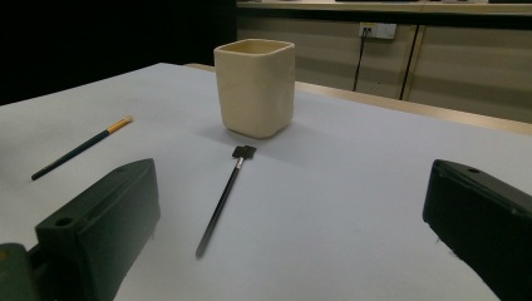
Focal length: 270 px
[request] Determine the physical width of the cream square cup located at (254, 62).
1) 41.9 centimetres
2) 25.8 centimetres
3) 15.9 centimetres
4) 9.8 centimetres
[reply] 4)
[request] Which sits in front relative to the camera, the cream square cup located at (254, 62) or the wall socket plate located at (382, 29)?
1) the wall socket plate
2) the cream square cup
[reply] 2)
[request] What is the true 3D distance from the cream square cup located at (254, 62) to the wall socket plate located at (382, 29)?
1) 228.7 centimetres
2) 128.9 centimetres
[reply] 2)
